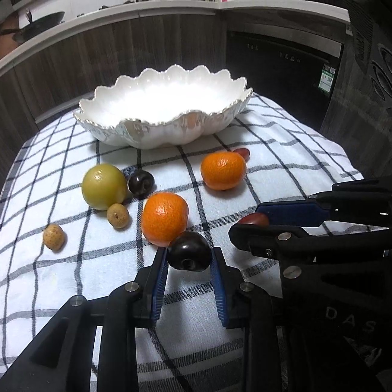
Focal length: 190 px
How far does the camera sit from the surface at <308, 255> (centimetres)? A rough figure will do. 6
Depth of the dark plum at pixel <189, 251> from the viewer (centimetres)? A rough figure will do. 11
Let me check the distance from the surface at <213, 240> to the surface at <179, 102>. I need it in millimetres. 291
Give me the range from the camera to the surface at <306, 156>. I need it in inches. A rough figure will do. 9
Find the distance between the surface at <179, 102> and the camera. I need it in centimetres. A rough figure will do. 34
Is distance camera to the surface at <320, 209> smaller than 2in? No.
